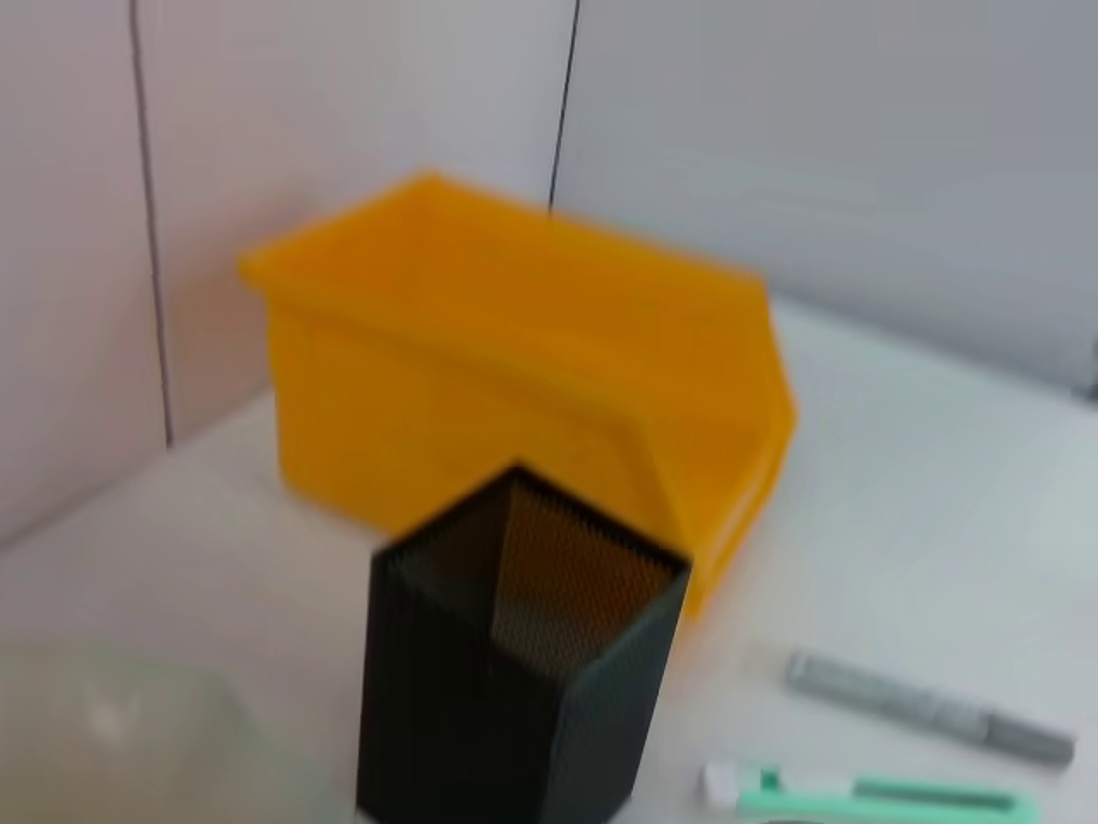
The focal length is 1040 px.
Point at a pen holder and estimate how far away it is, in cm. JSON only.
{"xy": [513, 687], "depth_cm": 28.7}
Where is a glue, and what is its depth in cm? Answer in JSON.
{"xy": [929, 708], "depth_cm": 42.1}
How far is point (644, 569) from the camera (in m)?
0.334
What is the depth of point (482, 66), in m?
0.639
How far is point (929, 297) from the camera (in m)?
0.720
